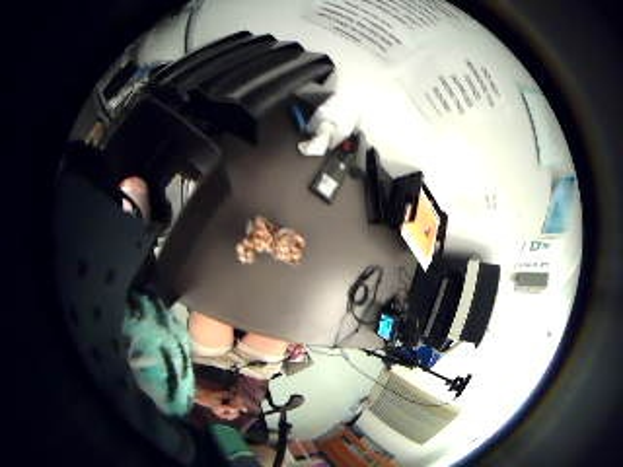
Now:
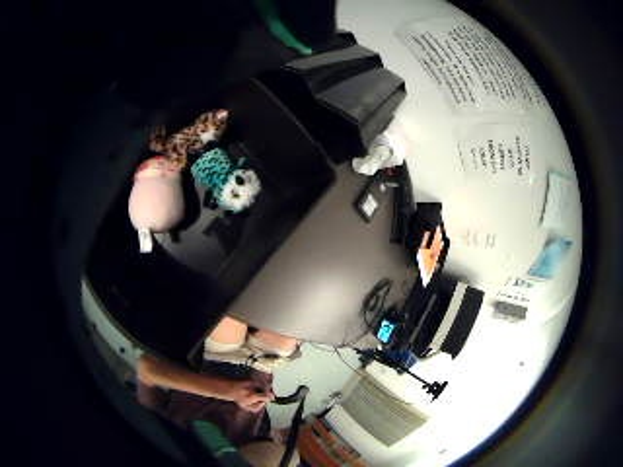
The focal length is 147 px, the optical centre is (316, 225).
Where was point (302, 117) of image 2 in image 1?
[217, 115]
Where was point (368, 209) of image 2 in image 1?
[326, 189]
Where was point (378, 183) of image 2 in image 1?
[335, 162]
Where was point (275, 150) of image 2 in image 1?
[195, 148]
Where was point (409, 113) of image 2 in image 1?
[351, 85]
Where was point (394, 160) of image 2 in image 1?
[342, 133]
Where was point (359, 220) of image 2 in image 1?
[321, 204]
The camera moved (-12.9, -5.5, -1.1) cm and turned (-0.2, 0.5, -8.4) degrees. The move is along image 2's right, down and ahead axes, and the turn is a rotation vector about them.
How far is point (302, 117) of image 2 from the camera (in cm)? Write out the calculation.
Same point in image 1: (217, 115)
Lens distortion: too large to triangulate
Depth ≈ 20.2 cm
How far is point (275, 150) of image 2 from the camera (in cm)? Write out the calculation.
Same point in image 1: (195, 148)
Lens distortion: too large to triangulate
Depth ≈ 19.6 cm
